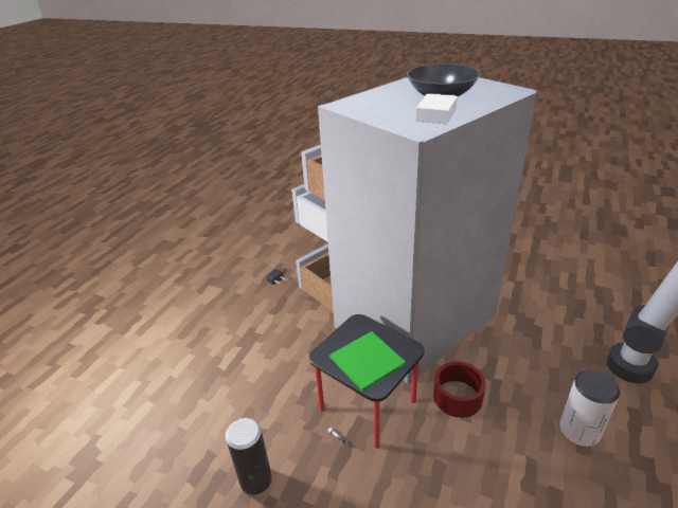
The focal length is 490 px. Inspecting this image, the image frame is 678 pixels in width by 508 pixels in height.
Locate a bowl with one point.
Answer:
(443, 76)

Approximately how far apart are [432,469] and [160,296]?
759mm

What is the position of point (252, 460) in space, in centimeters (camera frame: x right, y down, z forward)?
(-12.9, 31.0, 73.3)

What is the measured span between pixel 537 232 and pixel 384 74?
162.9 centimetres

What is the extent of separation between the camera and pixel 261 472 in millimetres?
760

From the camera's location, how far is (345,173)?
0.823 m

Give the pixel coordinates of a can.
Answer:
(589, 407)

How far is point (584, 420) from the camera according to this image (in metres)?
0.792

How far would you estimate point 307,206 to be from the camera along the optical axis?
39.58 inches

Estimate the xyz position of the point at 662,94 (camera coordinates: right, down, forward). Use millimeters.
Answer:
(1452, -715, 2201)

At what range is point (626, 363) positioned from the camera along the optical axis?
3.033ft

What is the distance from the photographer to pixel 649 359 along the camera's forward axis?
36.61 inches

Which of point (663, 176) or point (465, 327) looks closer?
point (465, 327)

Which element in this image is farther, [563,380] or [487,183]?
[563,380]

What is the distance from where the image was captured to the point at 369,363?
80.6 cm

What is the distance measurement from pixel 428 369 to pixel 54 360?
79.2 cm

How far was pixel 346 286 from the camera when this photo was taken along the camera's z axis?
0.977m

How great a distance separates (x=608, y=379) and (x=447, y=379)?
277 mm

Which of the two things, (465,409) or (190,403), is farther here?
(190,403)

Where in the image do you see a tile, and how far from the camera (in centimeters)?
[367, 360], 81.2 centimeters
